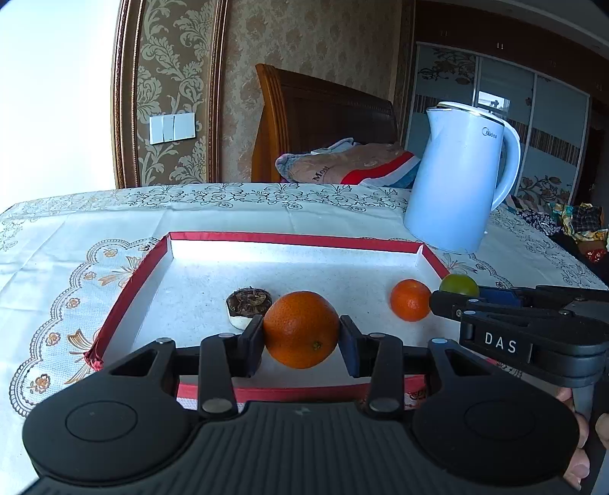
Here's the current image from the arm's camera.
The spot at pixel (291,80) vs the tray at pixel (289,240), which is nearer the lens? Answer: tray at pixel (289,240)
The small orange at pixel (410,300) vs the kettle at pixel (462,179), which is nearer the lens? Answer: small orange
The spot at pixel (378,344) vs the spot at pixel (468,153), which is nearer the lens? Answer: spot at pixel (378,344)
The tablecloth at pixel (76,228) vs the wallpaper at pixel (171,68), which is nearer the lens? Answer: tablecloth
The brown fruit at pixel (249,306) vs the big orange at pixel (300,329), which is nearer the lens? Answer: big orange
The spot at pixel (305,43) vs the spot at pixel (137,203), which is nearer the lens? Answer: spot at pixel (137,203)
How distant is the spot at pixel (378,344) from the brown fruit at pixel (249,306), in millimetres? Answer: 149
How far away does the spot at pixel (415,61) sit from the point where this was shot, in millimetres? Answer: 2816
